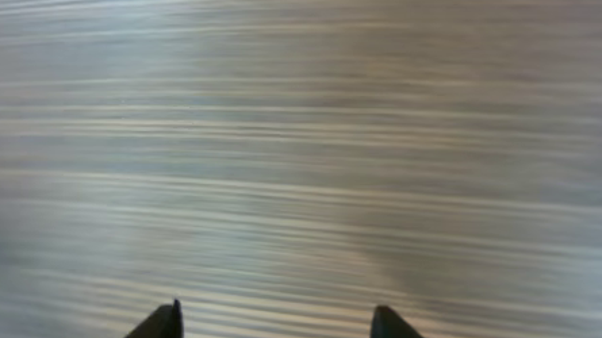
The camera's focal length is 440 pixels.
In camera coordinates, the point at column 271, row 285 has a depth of 15.7 centimetres.
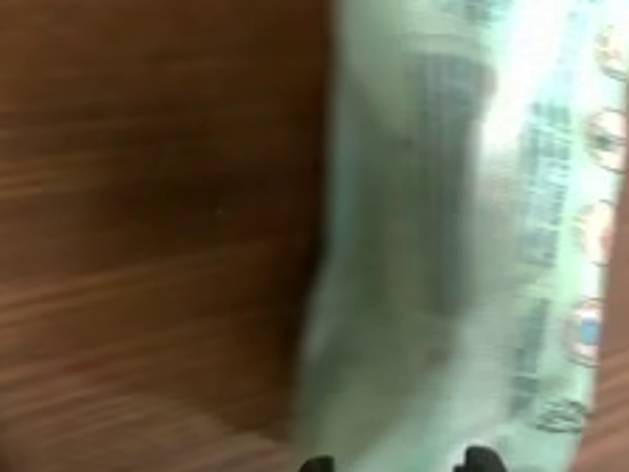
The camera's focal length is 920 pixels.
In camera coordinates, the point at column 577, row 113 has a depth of 15.7 centimetres.
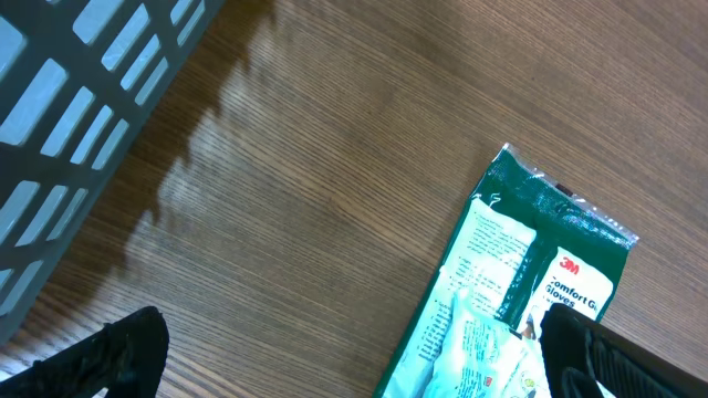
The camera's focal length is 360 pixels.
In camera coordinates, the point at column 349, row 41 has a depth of 25.3 centimetres.
